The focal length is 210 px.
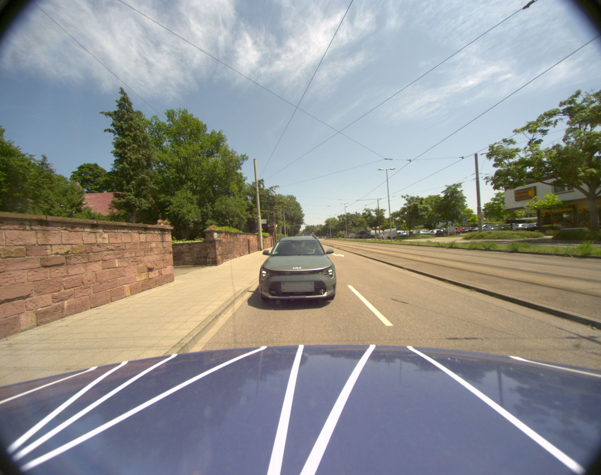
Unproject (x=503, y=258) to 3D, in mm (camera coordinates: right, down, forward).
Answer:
(10187, 913, 10624)

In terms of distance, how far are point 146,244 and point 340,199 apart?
20.9m

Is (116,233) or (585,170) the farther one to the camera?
(585,170)

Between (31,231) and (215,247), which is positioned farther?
(215,247)

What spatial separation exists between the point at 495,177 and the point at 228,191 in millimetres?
33978

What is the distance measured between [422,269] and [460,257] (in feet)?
15.0

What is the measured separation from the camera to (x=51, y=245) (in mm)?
3958

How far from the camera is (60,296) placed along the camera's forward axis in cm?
403

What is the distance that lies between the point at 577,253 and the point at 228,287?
13.8 meters

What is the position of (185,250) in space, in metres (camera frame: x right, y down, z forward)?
(-6.80, 0.65, 12.32)

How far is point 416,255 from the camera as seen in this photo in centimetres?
1407

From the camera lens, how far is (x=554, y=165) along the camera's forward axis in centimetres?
1635

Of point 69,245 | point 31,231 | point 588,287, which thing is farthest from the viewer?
point 588,287

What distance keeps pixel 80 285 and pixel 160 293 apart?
7.34ft

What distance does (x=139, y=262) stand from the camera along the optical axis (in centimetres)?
607

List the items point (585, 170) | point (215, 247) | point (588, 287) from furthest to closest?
point (585, 170), point (215, 247), point (588, 287)

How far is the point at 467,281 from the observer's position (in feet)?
21.7

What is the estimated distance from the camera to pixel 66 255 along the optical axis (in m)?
4.18

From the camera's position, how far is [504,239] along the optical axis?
2170 centimetres

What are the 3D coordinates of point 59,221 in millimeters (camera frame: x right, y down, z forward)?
(-19952, -1473, 17364)

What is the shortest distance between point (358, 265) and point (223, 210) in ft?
76.8

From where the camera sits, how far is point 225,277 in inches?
358

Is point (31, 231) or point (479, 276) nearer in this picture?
point (31, 231)
